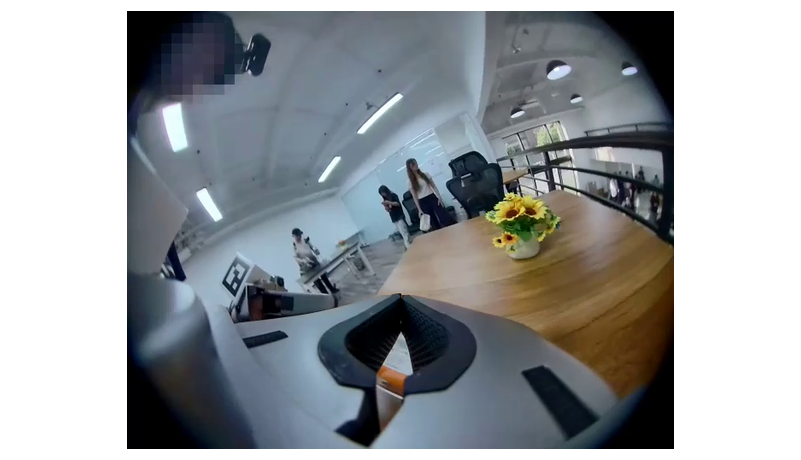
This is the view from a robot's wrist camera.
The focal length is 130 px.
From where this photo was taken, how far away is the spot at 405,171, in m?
Close to 3.46 m.
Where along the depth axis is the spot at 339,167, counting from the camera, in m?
The depth is 4.14 m.
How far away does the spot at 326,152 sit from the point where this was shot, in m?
Roughly 3.32 m.
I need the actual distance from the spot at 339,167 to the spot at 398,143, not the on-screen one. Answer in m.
It's about 2.36 m.
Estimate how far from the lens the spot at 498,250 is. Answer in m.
The depth is 0.38 m.
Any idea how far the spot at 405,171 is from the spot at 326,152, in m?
About 2.55 m, straight-line.
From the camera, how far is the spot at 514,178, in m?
I'd estimate 1.06 m.
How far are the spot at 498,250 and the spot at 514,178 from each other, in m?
1.28 m or so.
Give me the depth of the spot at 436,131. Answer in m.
It's roughly 2.75 m from the lens.
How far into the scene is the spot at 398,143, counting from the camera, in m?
Maybe 3.20 m.
